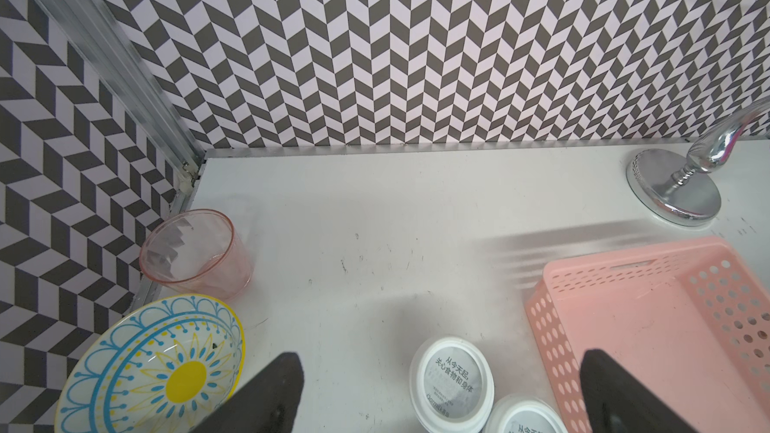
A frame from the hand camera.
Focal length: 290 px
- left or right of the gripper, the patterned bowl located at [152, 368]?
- left
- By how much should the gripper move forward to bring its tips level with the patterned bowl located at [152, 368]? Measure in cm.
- 10.4 cm
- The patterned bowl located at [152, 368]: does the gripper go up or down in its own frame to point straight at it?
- down
